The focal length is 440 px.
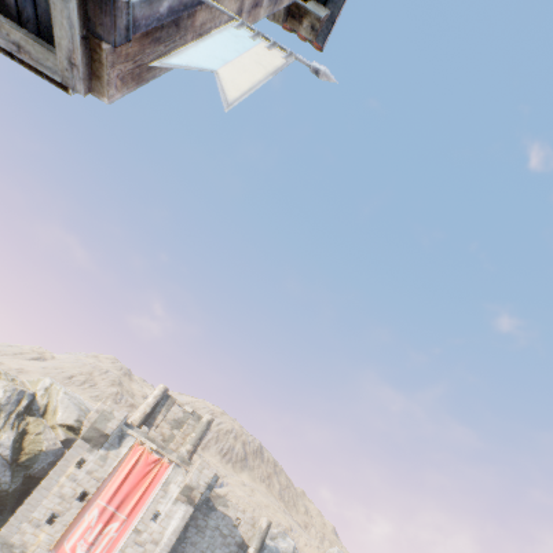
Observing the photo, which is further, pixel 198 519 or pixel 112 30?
pixel 198 519

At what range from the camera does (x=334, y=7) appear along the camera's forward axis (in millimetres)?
4907

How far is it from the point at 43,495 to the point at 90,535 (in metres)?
3.74

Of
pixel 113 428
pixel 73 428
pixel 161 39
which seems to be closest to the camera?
pixel 161 39

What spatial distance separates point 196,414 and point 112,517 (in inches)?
470

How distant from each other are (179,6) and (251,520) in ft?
123

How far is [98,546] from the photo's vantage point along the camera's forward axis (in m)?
26.6

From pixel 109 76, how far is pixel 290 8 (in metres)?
2.95

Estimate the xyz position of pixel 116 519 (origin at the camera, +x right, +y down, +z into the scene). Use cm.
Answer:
(-1010, 1574, 2776)

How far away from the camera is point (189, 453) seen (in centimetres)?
3614

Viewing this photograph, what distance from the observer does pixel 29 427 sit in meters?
31.3

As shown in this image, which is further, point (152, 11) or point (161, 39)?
point (161, 39)

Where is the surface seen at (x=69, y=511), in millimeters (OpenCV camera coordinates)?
(-12623, 14727, 27214)

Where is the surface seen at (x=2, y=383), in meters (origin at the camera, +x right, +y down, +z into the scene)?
(-18.38, 7.60, 31.57)

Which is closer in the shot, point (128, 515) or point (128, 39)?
point (128, 39)

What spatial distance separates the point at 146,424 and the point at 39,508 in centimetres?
1065

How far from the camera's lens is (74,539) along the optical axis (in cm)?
2632

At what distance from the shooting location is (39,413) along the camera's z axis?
107 feet

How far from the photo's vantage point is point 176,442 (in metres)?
36.8

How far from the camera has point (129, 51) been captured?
8.79ft

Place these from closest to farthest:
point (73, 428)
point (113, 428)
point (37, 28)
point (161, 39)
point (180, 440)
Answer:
point (37, 28) < point (161, 39) < point (113, 428) < point (73, 428) < point (180, 440)

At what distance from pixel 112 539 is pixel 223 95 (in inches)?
1274
